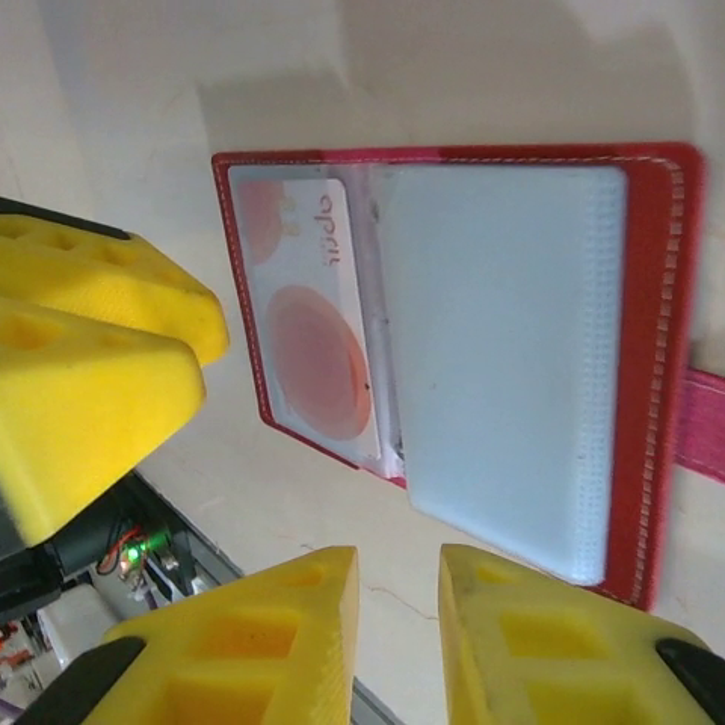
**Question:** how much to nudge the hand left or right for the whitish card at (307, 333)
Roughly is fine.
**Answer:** 0.03m left

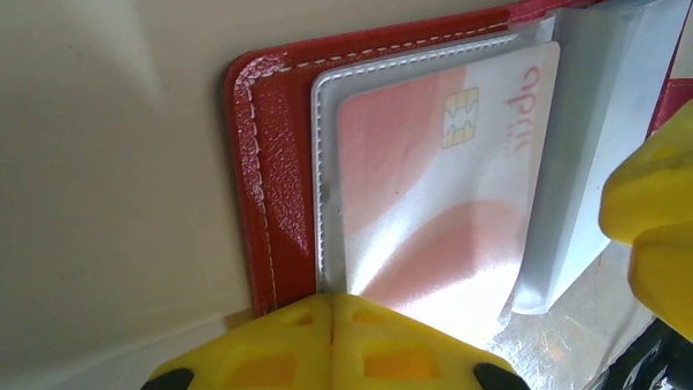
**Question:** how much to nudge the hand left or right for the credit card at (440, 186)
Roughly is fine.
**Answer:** 0.02m right

